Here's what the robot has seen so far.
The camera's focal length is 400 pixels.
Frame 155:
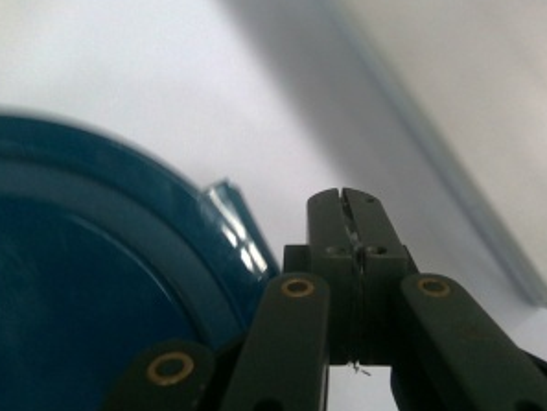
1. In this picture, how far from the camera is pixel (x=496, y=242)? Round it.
17 cm
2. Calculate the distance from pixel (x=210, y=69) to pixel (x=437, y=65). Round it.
10 cm
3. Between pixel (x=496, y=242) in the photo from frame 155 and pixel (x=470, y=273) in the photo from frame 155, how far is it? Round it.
2 cm
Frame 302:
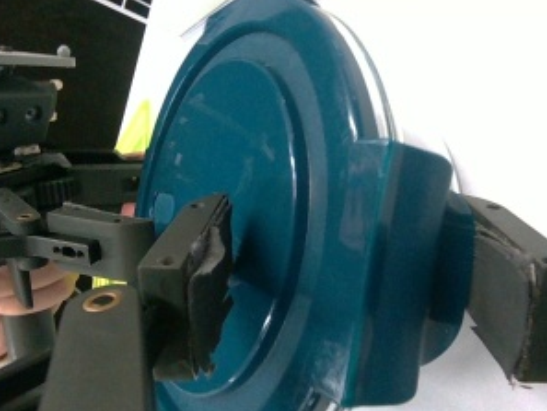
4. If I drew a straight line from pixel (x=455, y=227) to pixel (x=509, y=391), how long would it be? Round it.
6 cm
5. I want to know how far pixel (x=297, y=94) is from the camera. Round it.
9 cm
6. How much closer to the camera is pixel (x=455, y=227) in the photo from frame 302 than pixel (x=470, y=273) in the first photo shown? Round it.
9 cm
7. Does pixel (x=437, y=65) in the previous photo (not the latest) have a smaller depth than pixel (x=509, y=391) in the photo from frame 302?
no
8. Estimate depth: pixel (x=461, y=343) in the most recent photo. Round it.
12 cm
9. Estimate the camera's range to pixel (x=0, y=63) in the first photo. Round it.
17 cm
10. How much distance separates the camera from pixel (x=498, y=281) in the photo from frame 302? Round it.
7 cm
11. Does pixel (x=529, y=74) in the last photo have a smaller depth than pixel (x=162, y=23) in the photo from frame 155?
yes
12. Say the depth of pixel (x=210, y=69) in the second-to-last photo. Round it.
18 cm
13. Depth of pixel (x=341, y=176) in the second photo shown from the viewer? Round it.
7 cm
